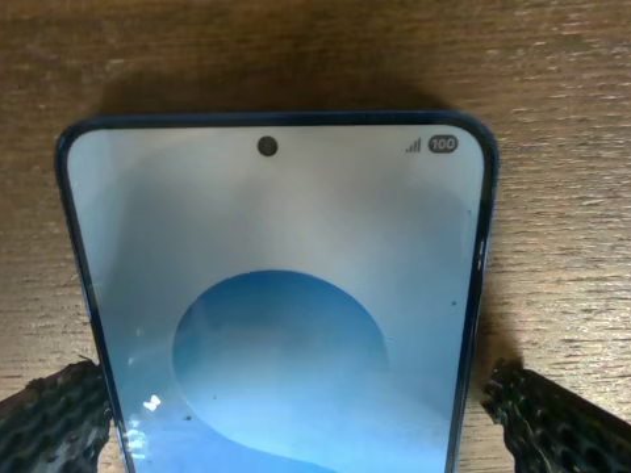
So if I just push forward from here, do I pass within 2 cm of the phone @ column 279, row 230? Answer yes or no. no
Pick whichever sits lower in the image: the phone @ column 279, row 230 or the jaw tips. the jaw tips
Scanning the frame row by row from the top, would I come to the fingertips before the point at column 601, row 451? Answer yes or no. yes
